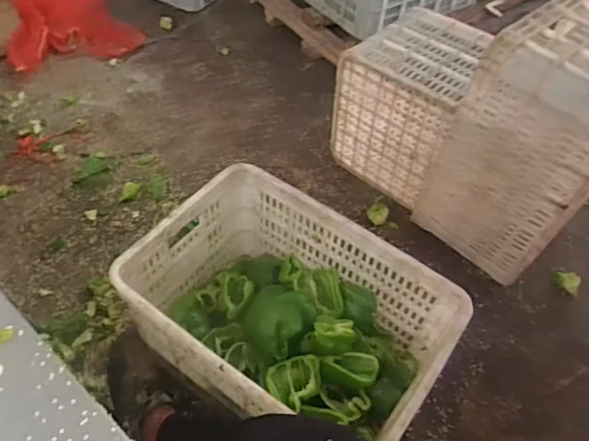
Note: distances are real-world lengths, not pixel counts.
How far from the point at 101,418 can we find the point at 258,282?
20.57 inches

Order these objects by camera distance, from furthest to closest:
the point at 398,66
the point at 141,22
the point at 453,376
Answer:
1. the point at 141,22
2. the point at 398,66
3. the point at 453,376

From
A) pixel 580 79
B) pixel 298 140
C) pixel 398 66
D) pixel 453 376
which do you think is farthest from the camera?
pixel 298 140

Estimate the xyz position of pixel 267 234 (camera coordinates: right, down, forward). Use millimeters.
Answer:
(-58, 33, 1059)

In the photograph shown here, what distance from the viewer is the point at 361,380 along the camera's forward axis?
0.818 metres

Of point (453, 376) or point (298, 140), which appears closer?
point (453, 376)

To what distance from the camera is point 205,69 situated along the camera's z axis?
64.11 inches

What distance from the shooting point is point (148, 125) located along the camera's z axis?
4.670 feet

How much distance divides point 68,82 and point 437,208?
44.89 inches

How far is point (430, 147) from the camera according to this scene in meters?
1.154

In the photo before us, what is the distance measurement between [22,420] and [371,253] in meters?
0.590

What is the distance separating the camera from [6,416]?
21.24 inches

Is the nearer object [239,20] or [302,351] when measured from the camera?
[302,351]

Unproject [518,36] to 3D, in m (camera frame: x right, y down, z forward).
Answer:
(0.415, -0.337, 0.939)

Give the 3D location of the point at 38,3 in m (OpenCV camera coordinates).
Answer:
(-0.801, -0.674, 1.596)

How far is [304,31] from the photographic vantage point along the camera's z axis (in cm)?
170.0

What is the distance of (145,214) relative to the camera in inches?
47.96

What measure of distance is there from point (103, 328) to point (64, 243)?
0.258 m

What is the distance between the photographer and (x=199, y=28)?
69.82 inches

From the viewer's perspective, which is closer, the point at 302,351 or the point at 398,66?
the point at 302,351

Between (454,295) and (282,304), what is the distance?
0.289m

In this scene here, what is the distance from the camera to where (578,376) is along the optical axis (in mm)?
1095

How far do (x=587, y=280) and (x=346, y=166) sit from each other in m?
0.815
